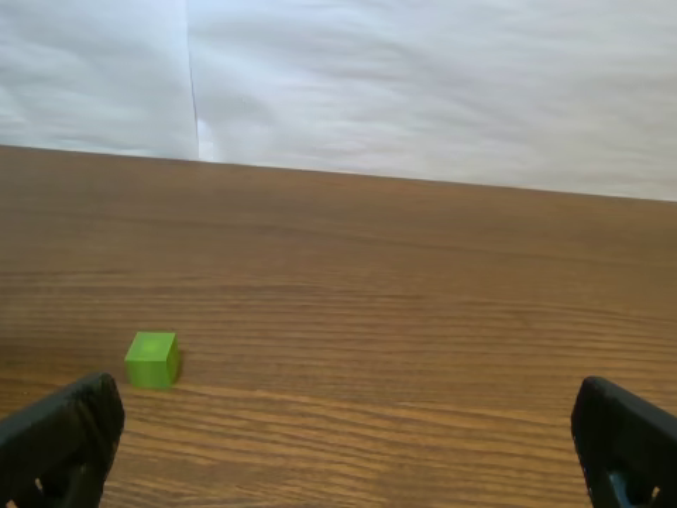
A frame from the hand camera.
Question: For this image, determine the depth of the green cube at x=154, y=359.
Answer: 29.9 cm.

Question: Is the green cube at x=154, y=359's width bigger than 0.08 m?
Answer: No.

